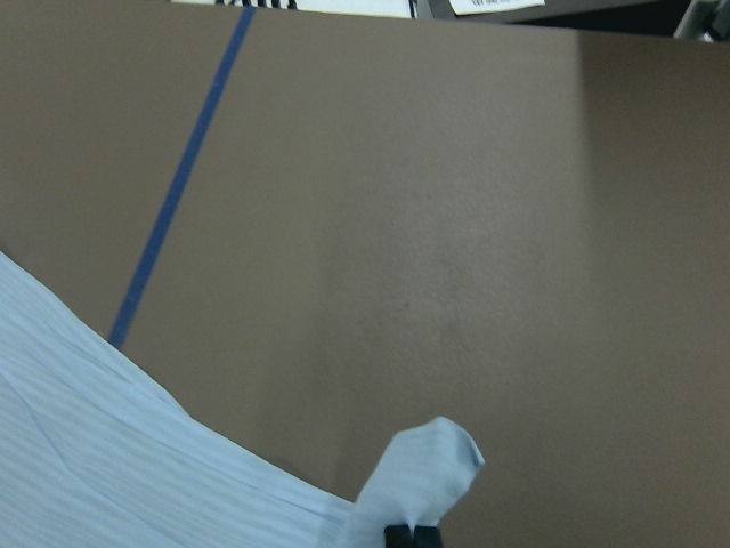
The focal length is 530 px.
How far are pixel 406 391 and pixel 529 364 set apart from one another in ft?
0.218

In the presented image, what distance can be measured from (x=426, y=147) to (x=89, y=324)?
0.230 meters

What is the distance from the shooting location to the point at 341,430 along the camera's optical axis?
26.5 cm

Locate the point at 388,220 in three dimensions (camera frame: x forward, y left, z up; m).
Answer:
(0.321, -0.013, 0.031)

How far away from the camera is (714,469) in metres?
0.250

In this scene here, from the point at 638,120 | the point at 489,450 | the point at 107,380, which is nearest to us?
the point at 489,450

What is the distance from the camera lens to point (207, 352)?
0.942 ft

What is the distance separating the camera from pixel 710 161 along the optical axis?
1.089 feet

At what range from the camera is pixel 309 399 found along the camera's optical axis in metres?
0.273

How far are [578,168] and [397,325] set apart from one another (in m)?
0.157

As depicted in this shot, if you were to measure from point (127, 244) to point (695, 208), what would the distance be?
34.4 centimetres

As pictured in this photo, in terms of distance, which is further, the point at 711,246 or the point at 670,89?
the point at 670,89

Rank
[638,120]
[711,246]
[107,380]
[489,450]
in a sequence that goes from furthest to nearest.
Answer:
[638,120]
[711,246]
[107,380]
[489,450]

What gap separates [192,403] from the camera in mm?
274

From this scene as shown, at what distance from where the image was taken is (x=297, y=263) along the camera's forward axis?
1.017 feet

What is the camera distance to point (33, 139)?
0.363 meters

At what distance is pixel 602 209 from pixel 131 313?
283 millimetres

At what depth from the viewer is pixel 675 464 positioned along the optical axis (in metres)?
0.252

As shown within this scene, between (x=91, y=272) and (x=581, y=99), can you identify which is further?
(x=581, y=99)

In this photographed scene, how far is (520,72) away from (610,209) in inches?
4.85

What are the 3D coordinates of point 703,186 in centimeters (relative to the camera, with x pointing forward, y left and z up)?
(32.4, -20.7, 5.3)

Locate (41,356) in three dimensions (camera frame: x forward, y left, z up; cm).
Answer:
(28.9, 17.8, -4.6)
